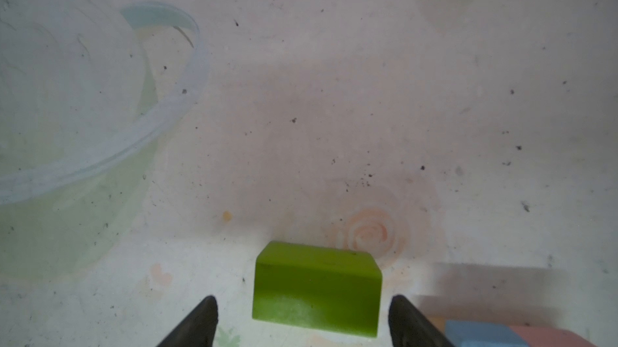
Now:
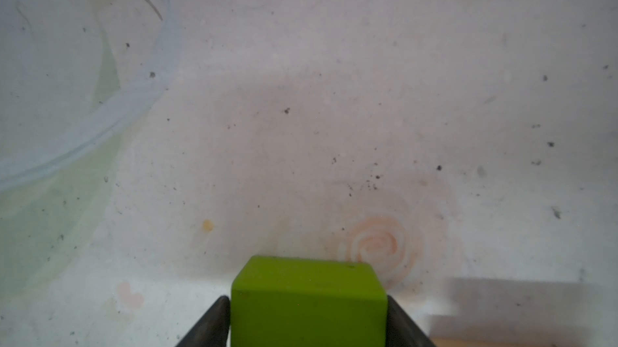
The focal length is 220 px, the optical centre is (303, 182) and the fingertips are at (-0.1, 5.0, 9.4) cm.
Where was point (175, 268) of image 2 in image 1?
[199, 252]
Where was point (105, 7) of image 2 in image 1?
[148, 38]
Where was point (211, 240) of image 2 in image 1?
[229, 229]
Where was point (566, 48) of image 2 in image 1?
[529, 67]
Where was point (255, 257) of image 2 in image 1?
[273, 241]
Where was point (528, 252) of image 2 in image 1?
[501, 241]
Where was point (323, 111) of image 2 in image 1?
[324, 120]
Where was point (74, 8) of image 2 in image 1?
[123, 39]
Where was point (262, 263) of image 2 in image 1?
[278, 245]
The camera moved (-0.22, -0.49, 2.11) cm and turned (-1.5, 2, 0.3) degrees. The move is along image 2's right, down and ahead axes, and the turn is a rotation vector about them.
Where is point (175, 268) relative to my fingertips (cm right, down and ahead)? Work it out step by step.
In image 1: (199, 252)
Lens distortion: small
Corrected for the turn = (199, 252) rotated by (1.5, -2, -0.3) degrees = (191, 247)
Parallax in y = 247 - 268 = -21 px
Pixels from centre = 247 - 182 = 65 px
Depth = (focal length * move down - pixels from centre * move ahead) / parallax = (220 * (-0.49) - 65 * 2.11) / (-21) = (-107.8 - 137.15) / (-21) = -244.95 / (-21) = 11.7 cm
Right of the camera ≈ -6.8 cm
Down from the camera ≈ 4.2 cm
Offset = (right, down, depth) - fingertips = (-6.8, 4.2, 11.7) - (-0.1, 5.0, 9.4) = (-6.7, -0.8, 2.3) cm
Would the fingertips close on that exact spot? no
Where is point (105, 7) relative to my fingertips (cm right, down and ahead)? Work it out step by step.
In image 1: (148, 38)
Lens distortion: small
Corrected for the turn = (148, 38) rotated by (1.5, -2, -0.3) degrees = (132, 27)
Parallax in x = 132 - 105 = 27 px
Pixels from centre = 132 - 303 = -171 px
Depth = (focal length * move right - pixels from centre * move ahead) / parallax = (220 * (-0.22) - (-171) * 2.11) / 27 = (-48.4 - (-360.81)) / 27 = 312.41 / 27 = 11.6 cm
Right of the camera ≈ -10.4 cm
Down from the camera ≈ -8.7 cm
Offset = (right, down, depth) - fingertips = (-10.4, -8.7, 11.6) - (-0.1, 5.0, 9.4) = (-10.3, -13.7, 2.2) cm
Would the fingertips close on that exact spot? no
